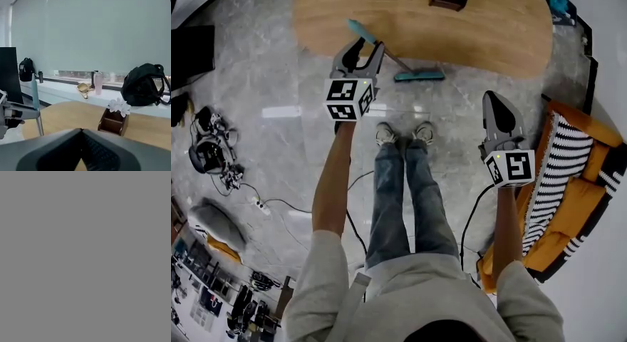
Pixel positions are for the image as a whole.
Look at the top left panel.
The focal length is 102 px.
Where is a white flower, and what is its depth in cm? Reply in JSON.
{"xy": [119, 106], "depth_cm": 45.9}
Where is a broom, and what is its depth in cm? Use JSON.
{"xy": [36, 93], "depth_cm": 31.7}
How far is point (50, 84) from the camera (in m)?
1.664
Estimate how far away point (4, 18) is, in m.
2.265
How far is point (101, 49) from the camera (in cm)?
114.8
